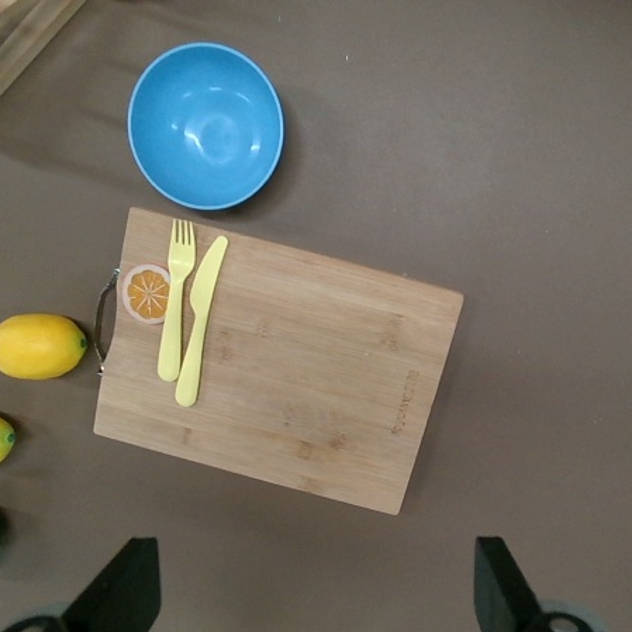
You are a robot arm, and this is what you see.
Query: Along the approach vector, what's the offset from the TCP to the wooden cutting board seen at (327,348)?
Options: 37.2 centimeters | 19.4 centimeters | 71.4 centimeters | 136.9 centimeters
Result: 37.2 centimeters
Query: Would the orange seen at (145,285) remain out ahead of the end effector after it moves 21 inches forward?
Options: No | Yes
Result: No
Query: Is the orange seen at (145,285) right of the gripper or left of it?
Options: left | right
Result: left
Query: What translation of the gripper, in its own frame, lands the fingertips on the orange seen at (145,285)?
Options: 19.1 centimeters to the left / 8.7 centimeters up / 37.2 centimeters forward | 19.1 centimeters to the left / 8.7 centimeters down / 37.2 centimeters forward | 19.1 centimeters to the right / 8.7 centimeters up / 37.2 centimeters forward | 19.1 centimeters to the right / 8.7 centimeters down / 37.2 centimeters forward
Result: 19.1 centimeters to the left / 8.7 centimeters up / 37.2 centimeters forward
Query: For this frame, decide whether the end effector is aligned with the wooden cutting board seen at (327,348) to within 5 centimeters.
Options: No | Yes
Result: Yes
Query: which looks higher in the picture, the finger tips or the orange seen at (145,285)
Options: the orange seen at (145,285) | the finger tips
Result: the orange seen at (145,285)
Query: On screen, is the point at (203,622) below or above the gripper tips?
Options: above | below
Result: below
